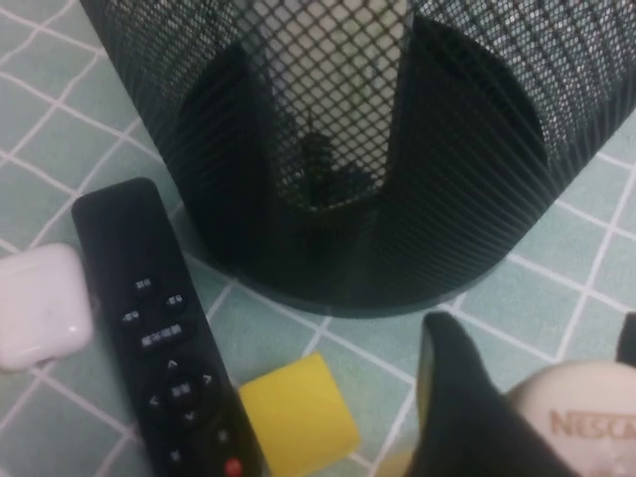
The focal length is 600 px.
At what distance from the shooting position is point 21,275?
0.927 feet

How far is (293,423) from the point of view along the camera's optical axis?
9.18 inches

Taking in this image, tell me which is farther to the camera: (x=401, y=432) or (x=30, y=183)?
(x=30, y=183)

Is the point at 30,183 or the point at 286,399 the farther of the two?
the point at 30,183

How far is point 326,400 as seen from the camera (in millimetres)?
240

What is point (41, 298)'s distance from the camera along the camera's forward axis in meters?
0.277

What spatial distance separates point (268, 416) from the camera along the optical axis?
23.4cm

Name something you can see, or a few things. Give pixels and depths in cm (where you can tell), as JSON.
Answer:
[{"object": "yellow block", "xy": [299, 413], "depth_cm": 23.5}, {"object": "cream cap", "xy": [582, 417]}]

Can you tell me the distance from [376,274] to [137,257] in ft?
0.377

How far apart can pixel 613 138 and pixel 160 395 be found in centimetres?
28.1

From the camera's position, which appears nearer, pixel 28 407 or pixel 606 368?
pixel 606 368

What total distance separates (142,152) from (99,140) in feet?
0.085

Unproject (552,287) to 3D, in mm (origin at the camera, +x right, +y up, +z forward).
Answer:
(117, -18, 301)

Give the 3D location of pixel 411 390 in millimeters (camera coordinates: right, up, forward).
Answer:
(44, -63, 276)

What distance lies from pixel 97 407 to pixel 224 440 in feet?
0.205

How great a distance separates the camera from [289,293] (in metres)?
0.279

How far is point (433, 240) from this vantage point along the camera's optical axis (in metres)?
0.230

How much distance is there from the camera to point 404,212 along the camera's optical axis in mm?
211
